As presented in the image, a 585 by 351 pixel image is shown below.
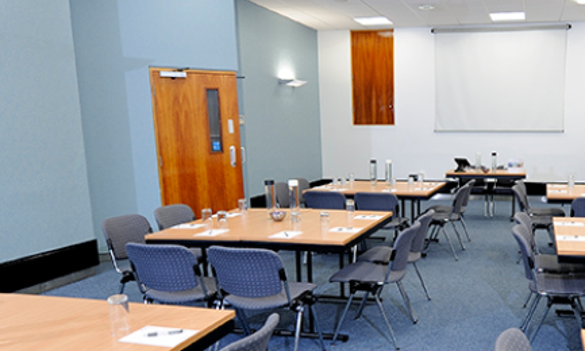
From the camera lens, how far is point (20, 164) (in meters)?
5.89

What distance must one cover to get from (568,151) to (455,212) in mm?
5431

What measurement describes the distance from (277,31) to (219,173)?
3.95 meters

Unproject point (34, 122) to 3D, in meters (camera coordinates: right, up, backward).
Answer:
(-2.28, 0.45, -6.02)

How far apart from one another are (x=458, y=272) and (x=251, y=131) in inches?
196

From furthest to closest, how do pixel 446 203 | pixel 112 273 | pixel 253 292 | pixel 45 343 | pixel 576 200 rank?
1. pixel 446 203
2. pixel 112 273
3. pixel 576 200
4. pixel 253 292
5. pixel 45 343

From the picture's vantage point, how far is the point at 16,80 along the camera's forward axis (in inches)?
231

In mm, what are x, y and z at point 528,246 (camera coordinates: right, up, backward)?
(1562, -462, -3385)

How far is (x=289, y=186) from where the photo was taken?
6756 mm

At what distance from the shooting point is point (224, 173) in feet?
26.5

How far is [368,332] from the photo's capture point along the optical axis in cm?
416

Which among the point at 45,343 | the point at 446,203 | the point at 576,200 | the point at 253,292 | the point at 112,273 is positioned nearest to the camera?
the point at 45,343

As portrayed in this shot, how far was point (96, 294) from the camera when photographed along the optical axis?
18.5 feet

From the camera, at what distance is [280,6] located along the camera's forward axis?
10309 millimetres

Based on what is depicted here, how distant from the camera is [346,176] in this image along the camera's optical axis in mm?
12572

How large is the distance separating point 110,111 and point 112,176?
752 millimetres

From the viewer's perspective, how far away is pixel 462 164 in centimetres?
942

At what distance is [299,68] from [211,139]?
4.35 m

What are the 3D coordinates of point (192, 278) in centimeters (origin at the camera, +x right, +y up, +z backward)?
(-60, -69, -383)

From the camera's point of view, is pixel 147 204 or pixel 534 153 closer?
pixel 147 204

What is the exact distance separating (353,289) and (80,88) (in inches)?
170

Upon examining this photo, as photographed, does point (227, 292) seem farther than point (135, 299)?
No

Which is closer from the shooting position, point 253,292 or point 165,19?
point 253,292
